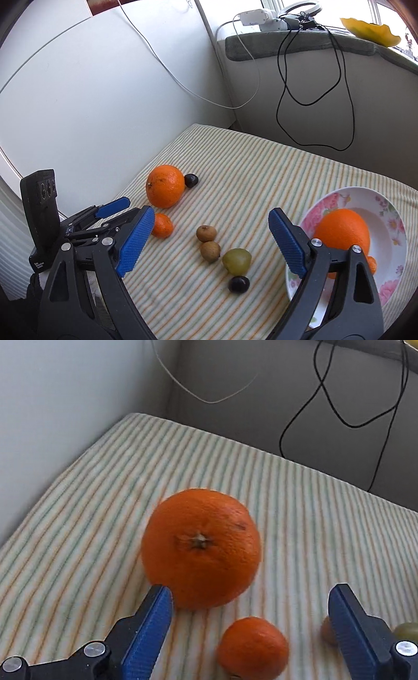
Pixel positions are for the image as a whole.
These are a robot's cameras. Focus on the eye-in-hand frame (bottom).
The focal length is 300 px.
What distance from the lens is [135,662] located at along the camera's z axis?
7.8 cm

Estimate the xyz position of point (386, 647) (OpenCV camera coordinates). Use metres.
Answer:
(0.050, 0.041, 0.070)

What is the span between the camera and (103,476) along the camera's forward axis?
249 millimetres

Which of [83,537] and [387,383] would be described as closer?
[83,537]

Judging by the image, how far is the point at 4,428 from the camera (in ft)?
0.52

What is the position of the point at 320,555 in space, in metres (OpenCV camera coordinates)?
(0.093, 0.038, 0.240)

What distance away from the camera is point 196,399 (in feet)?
1.70

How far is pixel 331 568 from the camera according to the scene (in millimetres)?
230

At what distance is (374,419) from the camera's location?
1.513 feet

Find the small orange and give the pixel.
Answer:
(252, 651)

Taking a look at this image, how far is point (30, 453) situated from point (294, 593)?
222 mm

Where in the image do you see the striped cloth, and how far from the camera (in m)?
(305, 508), 0.277 m

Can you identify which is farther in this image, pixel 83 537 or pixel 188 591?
pixel 83 537

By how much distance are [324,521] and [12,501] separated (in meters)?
0.27

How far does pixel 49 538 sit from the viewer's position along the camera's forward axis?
19.0 cm

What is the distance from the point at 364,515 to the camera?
0.29 meters

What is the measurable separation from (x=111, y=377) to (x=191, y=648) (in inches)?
10.35

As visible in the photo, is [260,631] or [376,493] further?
[376,493]

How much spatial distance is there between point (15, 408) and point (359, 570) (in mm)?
293
